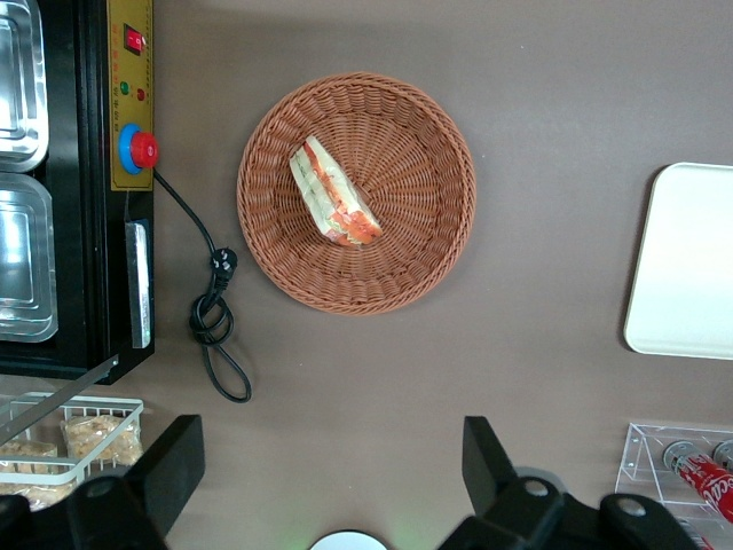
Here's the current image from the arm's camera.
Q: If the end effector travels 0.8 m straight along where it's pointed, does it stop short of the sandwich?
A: no
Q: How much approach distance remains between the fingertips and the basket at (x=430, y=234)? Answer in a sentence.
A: In the gripper's forward direction, the gap from the tips to the basket measures 0.438 m.
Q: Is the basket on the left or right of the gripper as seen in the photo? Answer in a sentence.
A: With respect to the fingers, the basket is located on the right.
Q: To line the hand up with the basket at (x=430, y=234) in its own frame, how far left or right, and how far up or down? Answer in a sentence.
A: The sideways and vertical offset from the gripper's axis to the basket at (x=430, y=234) is 0.094 m right and 0.042 m up.
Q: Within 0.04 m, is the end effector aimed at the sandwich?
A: no
